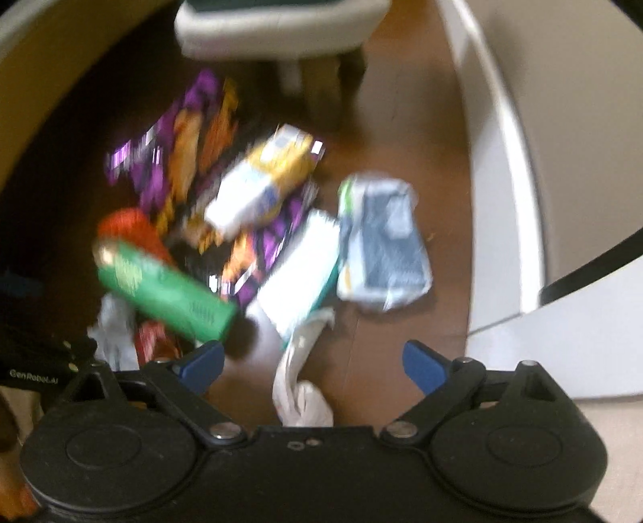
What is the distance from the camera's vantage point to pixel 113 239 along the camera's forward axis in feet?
0.753

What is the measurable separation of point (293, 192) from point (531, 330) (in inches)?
10.33

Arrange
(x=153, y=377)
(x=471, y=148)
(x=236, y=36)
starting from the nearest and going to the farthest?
1. (x=153, y=377)
2. (x=236, y=36)
3. (x=471, y=148)

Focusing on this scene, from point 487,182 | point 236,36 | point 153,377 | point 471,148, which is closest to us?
point 153,377

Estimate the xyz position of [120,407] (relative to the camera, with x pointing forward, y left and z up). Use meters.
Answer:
(0.055, 0.048, -0.032)

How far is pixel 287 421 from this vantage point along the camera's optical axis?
9.66 inches

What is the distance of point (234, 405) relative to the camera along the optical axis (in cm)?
26.4

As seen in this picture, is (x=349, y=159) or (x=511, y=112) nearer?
(x=511, y=112)

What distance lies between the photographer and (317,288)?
0.287m

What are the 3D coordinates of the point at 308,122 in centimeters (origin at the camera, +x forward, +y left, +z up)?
(37.0, 1.6, 20.5)

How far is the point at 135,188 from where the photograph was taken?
22.8 cm

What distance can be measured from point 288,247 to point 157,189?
0.482ft

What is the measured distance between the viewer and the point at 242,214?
0.284 m

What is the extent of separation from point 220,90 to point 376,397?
0.360m

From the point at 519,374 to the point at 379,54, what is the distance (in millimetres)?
555

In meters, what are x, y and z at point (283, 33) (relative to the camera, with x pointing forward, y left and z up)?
(0.214, 0.034, 0.226)

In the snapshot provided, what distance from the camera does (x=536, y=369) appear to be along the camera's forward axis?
0.245 feet

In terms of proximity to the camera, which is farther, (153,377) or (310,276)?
(310,276)

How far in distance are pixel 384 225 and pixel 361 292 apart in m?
0.063

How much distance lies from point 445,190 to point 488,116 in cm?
11.1

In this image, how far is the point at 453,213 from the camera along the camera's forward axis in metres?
0.317

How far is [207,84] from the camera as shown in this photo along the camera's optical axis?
264mm
